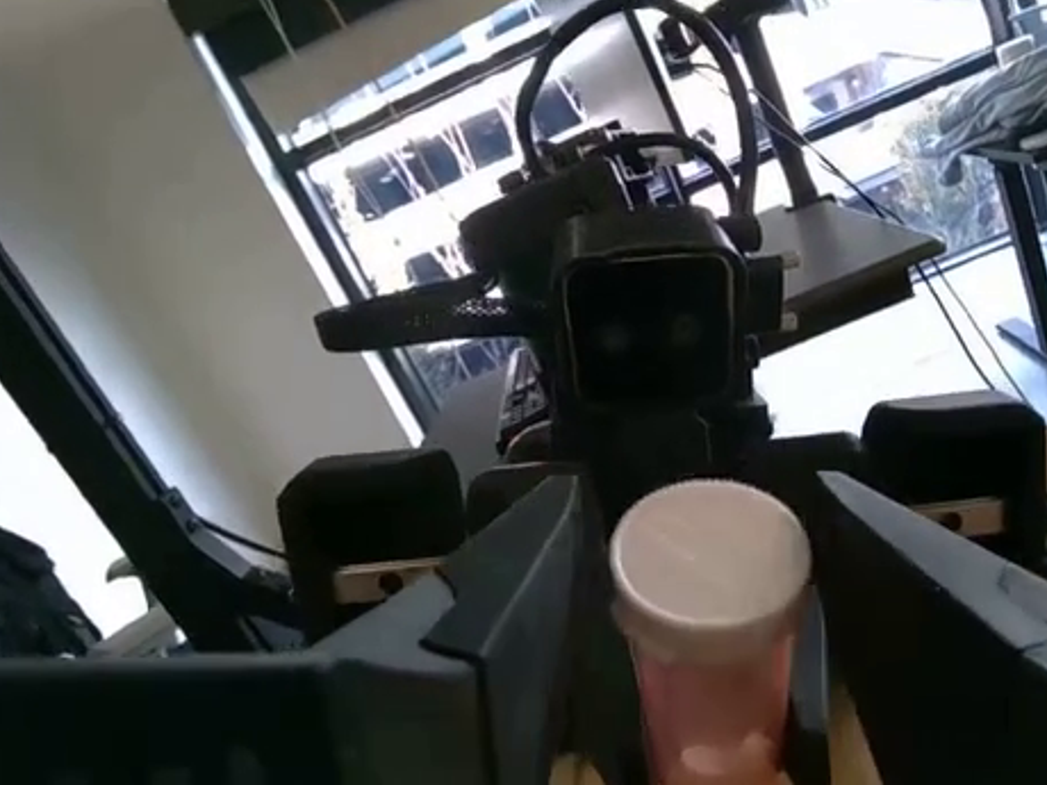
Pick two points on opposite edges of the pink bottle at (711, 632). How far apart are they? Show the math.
Real span ≈ 2.2 cm
Endpoints: (624, 632), (793, 632)
Span in the image = 793 − 624 = 169 px
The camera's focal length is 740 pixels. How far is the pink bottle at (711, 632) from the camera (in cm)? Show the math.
Distance = focal length × real span ÷ span in the image = 740 × 2.2 ÷ 169 = 9.6 cm
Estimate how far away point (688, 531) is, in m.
0.102
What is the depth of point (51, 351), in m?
0.441
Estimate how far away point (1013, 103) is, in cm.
204.0
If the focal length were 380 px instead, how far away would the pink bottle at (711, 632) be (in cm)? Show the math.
Distance = focal length × real span ÷ span in the image = 380 × 2.2 ÷ 169 = 4.9 cm
